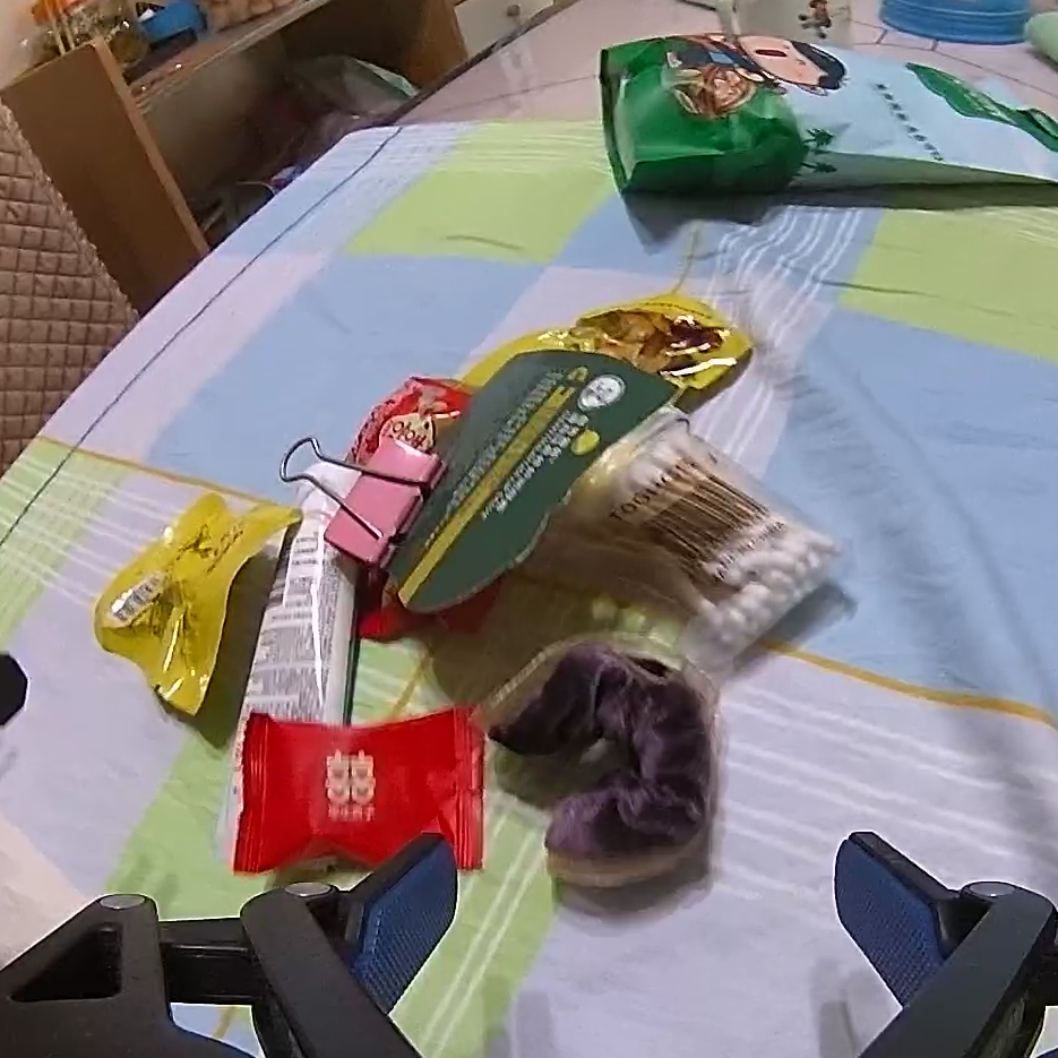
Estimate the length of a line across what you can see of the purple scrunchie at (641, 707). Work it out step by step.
Actual size ≈ 5.3 cm
Opposite edges: (564, 654), (662, 847)
Size in pixels = √((662 - 564)² + (847 - 654)²) = 216 px
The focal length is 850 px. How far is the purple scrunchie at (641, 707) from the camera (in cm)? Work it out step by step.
Depth = focal length × actual size / size in pixels = 850 × 5.3 / 216 = 20.9 cm
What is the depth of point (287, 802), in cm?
21.9
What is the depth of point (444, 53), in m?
1.089
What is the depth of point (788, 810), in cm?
22.1
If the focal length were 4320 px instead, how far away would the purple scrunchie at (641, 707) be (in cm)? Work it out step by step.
Depth = focal length × actual size / size in pixels = 4320 × 5.3 / 216 = 106.0 cm
